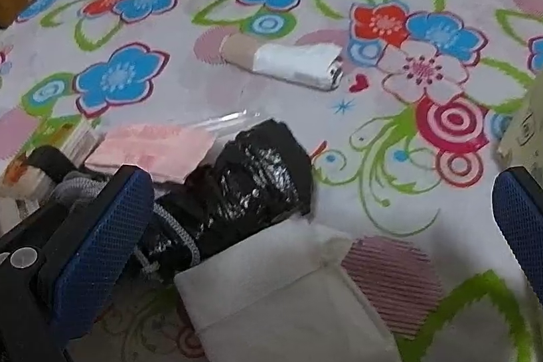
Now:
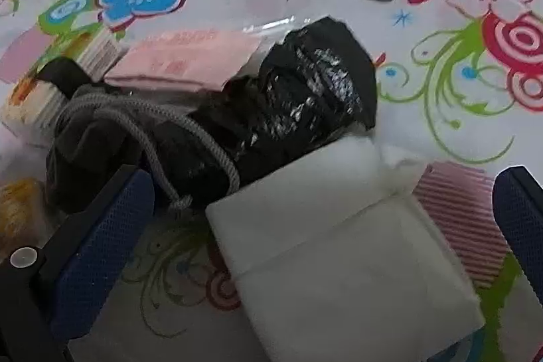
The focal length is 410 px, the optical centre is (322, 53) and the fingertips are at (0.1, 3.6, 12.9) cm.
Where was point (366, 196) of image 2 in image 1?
[301, 268]
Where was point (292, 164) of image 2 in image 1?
[243, 241]
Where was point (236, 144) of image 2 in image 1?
[197, 225]
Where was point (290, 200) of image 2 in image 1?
[242, 270]
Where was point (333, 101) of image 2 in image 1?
[275, 192]
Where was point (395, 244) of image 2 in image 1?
[324, 305]
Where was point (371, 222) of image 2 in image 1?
[306, 288]
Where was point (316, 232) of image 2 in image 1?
[261, 296]
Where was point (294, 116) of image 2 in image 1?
[243, 204]
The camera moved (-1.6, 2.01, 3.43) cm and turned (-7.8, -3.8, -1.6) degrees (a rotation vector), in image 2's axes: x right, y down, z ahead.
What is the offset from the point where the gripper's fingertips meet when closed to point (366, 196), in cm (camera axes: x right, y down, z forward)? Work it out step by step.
Match in image 1: (301, 268)
Lens distortion: too large to triangulate
Estimated depth: about 13.7 cm
Right of the camera: about 1.5 cm
Down from the camera: about 5.0 cm
From the fingertips = (right, down, depth) - fingertips = (1.5, 5.0, 13.7) - (0.1, 3.6, 12.9) = (1.4, 1.4, 0.8) cm
Is that point where the fingertips would close? maybe
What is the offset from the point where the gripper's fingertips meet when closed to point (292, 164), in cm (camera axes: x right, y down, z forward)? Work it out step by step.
Match in image 1: (243, 241)
Lens distortion: too large to triangulate
Estimated depth: about 14.9 cm
Right of the camera = (x - centre x) * depth / focal length = (292 - 322) * 14.9 / 410 = -1.1 cm
Down from the camera = (y - centre y) * depth / focal length = (164 - 53) * 14.9 / 410 = 4.0 cm
From the fingertips = (right, down, depth) - fingertips = (-1.1, 4.0, 14.9) - (0.1, 3.6, 12.9) = (-1.2, 0.4, 2.0) cm
Is that point where the fingertips would close? no
